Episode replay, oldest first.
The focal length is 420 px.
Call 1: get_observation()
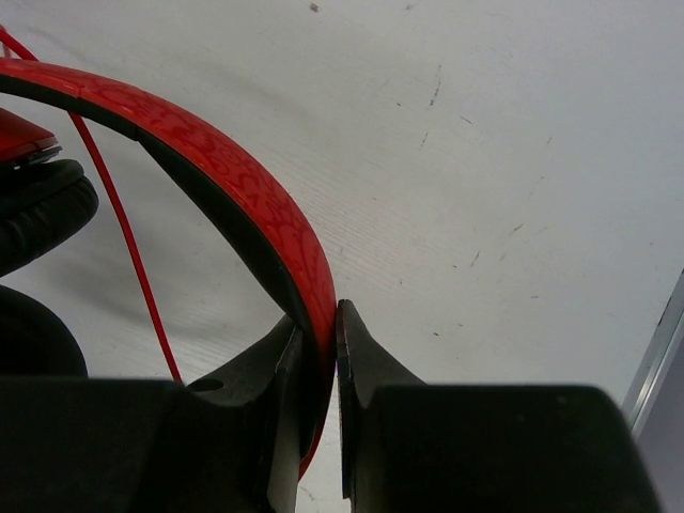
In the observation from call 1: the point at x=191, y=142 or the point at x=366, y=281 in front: point at x=191, y=142
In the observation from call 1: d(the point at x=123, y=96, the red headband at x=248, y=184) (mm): 37
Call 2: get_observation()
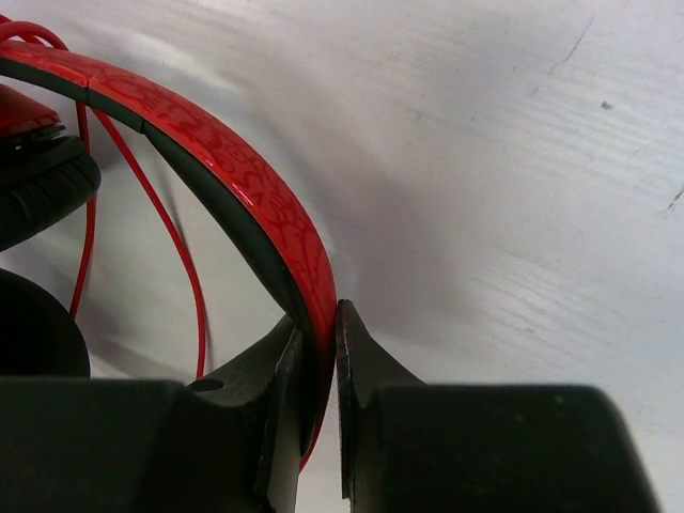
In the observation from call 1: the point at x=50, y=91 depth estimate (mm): 99
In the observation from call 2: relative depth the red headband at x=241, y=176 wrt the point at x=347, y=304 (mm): -38
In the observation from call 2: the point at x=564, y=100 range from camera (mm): 121
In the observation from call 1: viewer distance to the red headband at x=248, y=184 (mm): 108
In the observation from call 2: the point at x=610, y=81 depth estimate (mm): 116
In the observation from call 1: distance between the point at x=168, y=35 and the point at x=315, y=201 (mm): 156
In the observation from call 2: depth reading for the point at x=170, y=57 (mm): 149
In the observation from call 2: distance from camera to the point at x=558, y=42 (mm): 116
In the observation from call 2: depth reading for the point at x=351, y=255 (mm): 157
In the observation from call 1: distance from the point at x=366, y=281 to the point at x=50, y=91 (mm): 252
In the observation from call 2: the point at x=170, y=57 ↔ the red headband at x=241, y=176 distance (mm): 78
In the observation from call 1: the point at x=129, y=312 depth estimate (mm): 301
